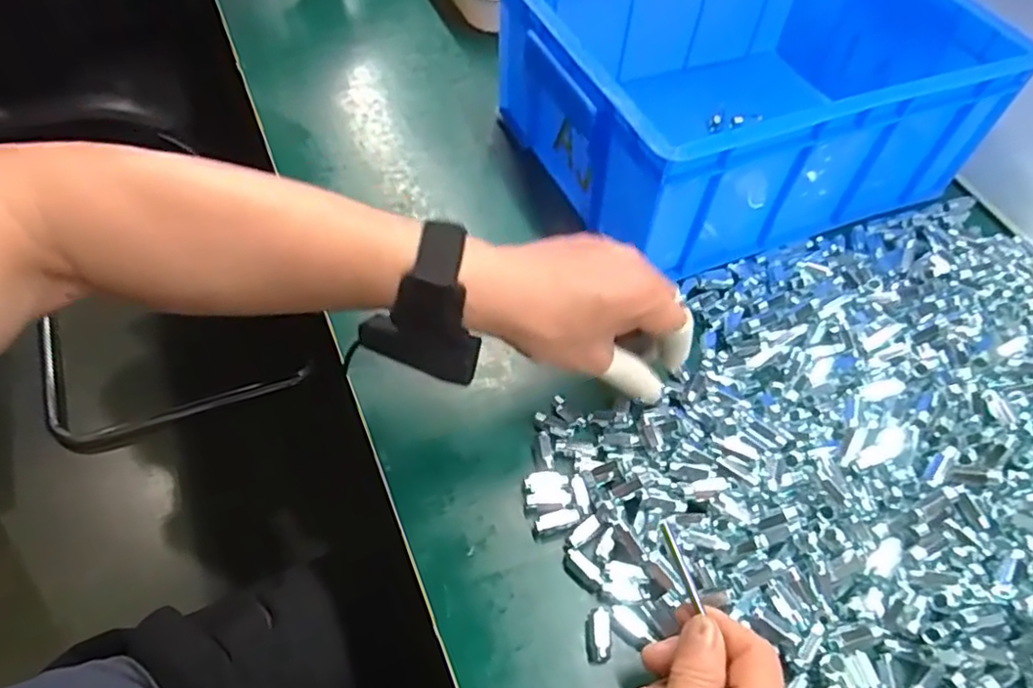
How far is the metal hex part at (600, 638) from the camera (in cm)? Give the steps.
Opposite edges: (598, 606), (598, 665)
Physical size ≈ 3.3 cm
Size in pixels = 665 - 606 = 59 px
Focal length ≈ 660 px
Distance from the camera = focal length * physical size / size in pixels = 660 * 3.3 / 59 = 36.9 cm
